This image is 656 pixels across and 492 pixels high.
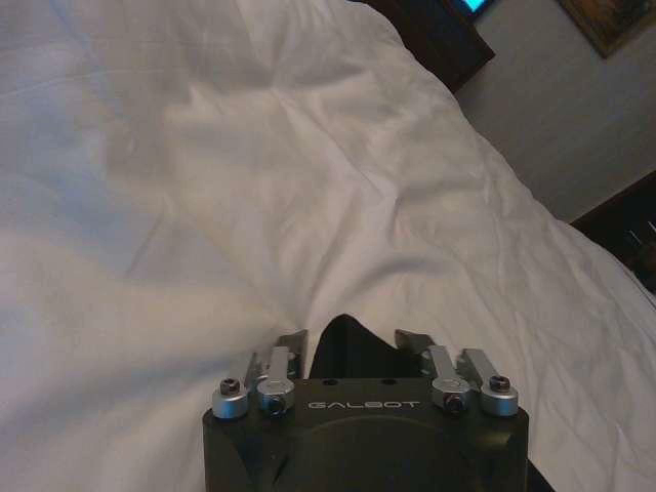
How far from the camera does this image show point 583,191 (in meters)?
3.239

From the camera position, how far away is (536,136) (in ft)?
10.255

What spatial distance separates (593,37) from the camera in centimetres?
274.4

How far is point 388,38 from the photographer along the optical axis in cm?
116.7

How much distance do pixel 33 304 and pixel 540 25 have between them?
3461mm

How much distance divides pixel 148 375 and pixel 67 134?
9.7 cm

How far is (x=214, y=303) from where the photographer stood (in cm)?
17.2

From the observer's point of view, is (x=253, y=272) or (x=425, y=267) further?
(x=425, y=267)

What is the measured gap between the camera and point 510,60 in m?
2.916

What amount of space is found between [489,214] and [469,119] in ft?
9.404

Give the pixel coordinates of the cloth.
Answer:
(349, 343)

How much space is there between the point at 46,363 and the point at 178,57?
0.605ft

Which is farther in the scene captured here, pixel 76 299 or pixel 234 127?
pixel 234 127

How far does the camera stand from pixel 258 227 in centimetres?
22.3

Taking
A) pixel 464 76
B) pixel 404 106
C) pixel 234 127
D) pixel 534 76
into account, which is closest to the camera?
pixel 234 127

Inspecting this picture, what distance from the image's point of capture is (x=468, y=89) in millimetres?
3067

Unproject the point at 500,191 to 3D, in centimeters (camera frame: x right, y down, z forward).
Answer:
(36.6, -13.3, 86.5)

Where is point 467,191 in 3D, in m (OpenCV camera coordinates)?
(0.206, -0.093, 0.604)
